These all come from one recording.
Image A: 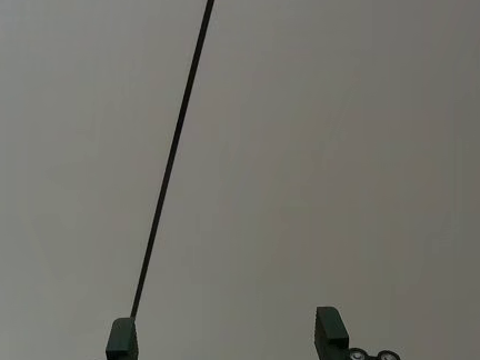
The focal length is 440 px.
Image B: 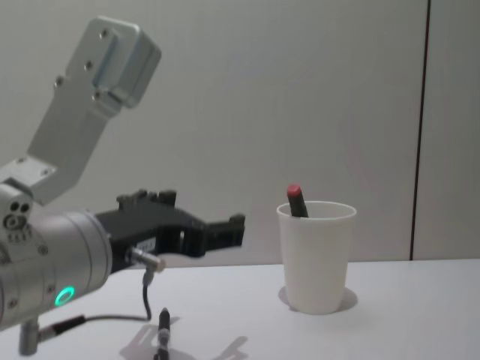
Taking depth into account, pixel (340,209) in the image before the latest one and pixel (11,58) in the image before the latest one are 22.7 cm apart.
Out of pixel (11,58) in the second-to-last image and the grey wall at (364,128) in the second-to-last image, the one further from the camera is the grey wall at (364,128) in the second-to-last image.
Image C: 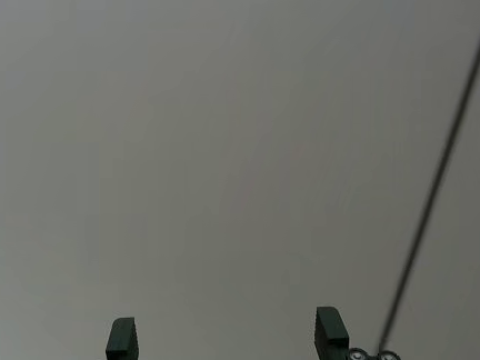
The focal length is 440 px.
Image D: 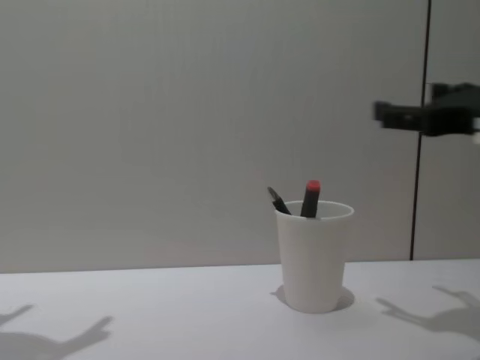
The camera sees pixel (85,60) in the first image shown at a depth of 25.5 cm.
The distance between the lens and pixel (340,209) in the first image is 30.1 cm.
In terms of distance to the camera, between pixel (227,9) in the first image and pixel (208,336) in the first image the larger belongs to pixel (208,336) in the first image.
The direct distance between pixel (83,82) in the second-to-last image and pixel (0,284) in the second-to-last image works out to 20.2 cm.
